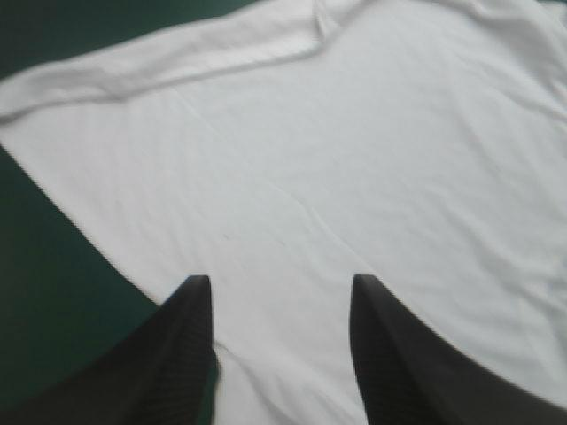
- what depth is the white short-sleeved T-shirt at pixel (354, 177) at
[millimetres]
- Roughly 429 millimetres
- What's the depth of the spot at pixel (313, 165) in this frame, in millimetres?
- Roughly 433 millimetres
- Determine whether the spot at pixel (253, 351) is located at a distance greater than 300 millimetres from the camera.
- Yes
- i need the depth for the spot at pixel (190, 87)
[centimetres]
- Roughly 46.1 centimetres
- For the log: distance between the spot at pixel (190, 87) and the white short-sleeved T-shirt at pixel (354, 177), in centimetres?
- Roughly 19.6 centimetres
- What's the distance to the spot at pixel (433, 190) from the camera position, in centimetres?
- Roughly 42.4 centimetres
